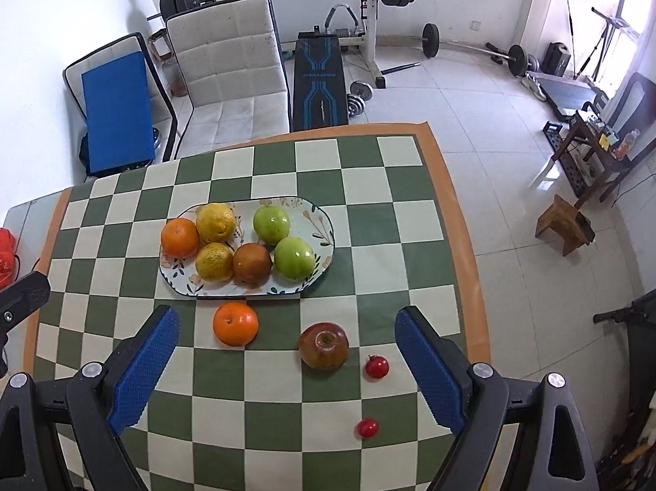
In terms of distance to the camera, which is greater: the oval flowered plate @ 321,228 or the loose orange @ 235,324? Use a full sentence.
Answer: Between the oval flowered plate @ 321,228 and the loose orange @ 235,324, the more distant from the lens is the oval flowered plate.
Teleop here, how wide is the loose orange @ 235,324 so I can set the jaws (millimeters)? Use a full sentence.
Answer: The real width of the loose orange @ 235,324 is roughly 63 mm.
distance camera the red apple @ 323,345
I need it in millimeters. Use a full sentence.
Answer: Relative to the camera, the red apple @ 323,345 sits at a depth of 327 mm.
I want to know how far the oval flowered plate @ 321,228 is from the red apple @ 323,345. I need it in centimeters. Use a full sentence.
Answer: distance from the oval flowered plate @ 321,228 to the red apple @ 323,345 is roughly 17.6 cm
